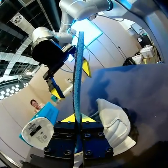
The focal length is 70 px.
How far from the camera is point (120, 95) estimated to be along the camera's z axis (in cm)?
26.6

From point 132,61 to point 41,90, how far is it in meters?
3.12

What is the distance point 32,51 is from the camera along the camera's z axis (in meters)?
0.14

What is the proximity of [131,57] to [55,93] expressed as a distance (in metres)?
2.40

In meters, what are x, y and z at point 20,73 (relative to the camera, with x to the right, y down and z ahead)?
(-5.743, -1.004, 4.908)

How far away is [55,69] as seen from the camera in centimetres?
21.0

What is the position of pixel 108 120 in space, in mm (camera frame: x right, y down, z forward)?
(35, 49, 90)

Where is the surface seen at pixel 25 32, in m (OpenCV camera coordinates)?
(-3.198, -2.929, 2.387)

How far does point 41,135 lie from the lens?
0.12 meters

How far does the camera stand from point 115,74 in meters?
0.45

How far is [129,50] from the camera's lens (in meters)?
2.02

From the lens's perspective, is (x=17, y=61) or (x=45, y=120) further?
(x=17, y=61)

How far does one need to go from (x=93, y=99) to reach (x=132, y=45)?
2.75 meters

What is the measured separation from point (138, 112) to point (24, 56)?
6070 millimetres

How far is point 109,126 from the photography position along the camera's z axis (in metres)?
0.09

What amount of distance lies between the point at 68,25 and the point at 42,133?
656 millimetres

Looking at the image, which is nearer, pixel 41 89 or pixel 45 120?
pixel 45 120

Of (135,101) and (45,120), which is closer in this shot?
(45,120)

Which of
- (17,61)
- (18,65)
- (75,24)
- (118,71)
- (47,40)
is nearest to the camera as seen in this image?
(47,40)

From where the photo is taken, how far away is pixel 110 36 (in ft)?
6.25

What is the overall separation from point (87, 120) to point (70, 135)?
1.24 inches

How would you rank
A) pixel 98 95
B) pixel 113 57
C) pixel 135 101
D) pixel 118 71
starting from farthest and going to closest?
pixel 113 57 → pixel 118 71 → pixel 98 95 → pixel 135 101

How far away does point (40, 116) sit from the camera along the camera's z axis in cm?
39.7
